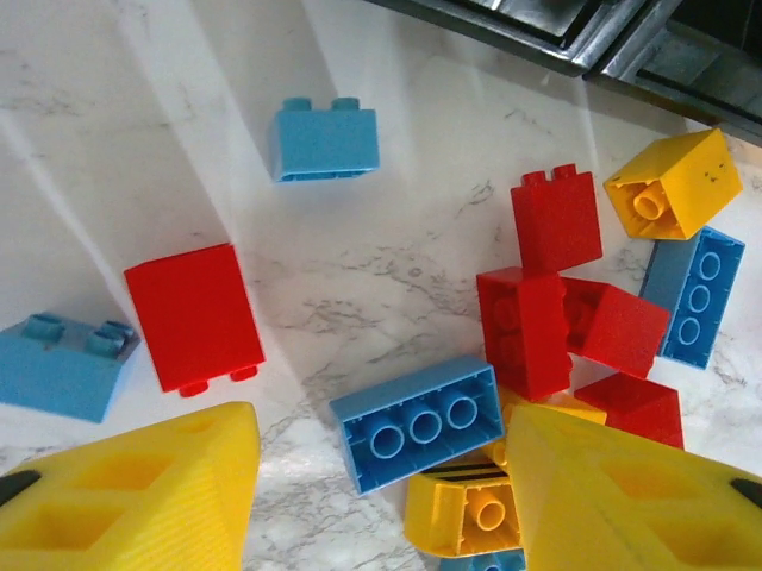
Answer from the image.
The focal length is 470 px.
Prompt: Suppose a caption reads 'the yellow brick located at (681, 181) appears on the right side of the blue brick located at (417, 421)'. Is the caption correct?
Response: yes

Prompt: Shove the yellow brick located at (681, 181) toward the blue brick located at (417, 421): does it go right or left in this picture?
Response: left

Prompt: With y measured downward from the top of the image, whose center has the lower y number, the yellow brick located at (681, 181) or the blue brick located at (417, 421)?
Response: the yellow brick

